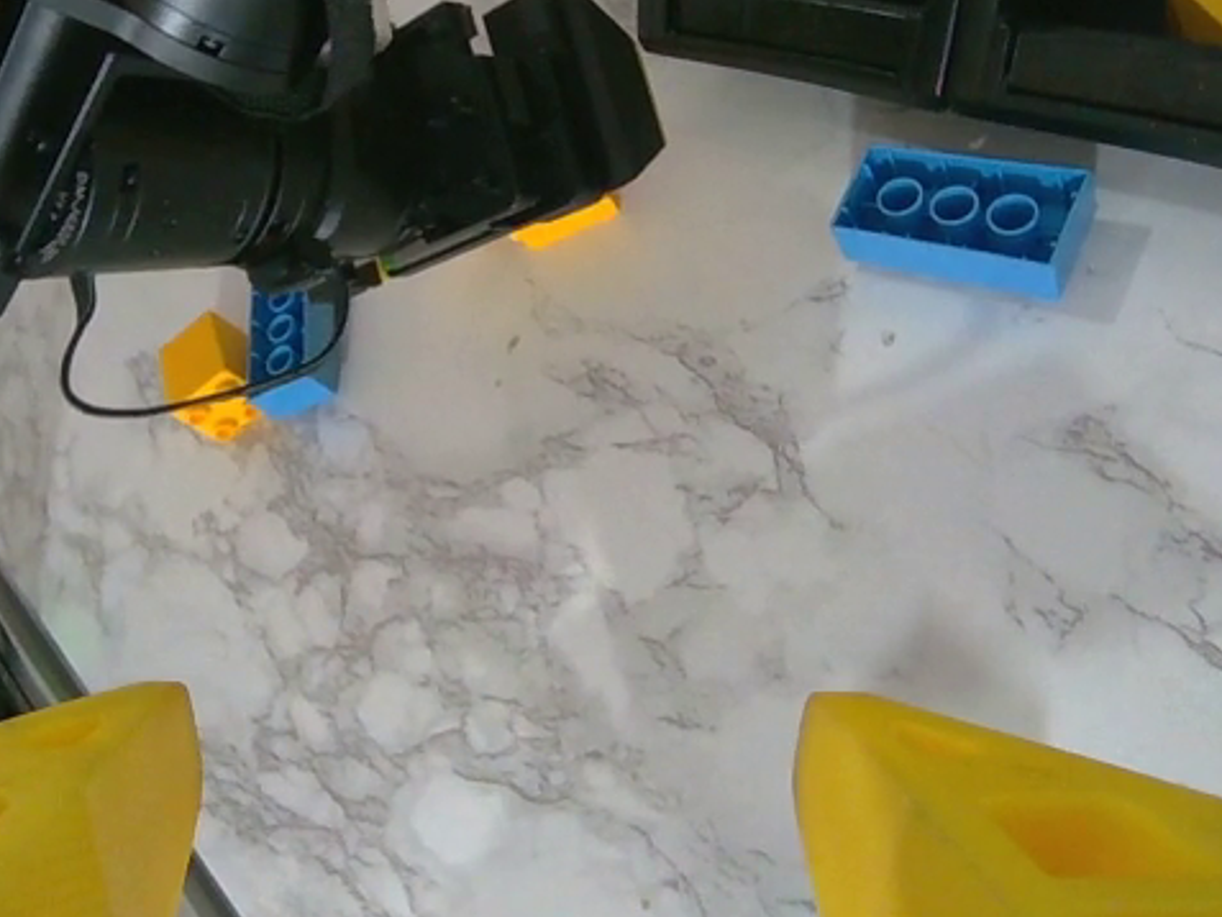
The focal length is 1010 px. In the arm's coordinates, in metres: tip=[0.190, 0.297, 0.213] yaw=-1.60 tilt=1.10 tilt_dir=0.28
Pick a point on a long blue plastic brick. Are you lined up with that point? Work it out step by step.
Long blue plastic brick: pixel (961, 216)
Going straight down, the gripper lands at: (926, 909)
Error right in the picture ≈ 0.052 m
Error up in the picture ≈ 0.177 m
Picture right, in the arm's axes = (cos(yaw), sin(yaw)) = (cos(-1.60), sin(-1.60)) = (-0.029, -1.000)
Picture up, in the arm's axes = (-sin(yaw), cos(yaw)) = (1.000, -0.029)
Move = error right · picture right + error up · picture up = 0.052 · (-0.029, -1.000) + 0.177 · (1.000, -0.029) = (0.175, -0.057) m
New position = tip + move = (0.190, 0.297) + (0.175, -0.057) = (0.365, 0.240) m
Length of the move = √(0.175² + (-0.057)²) = 0.184 m
Lined up (within 0.02 m)? 0.184 ≥ 0.02, so no
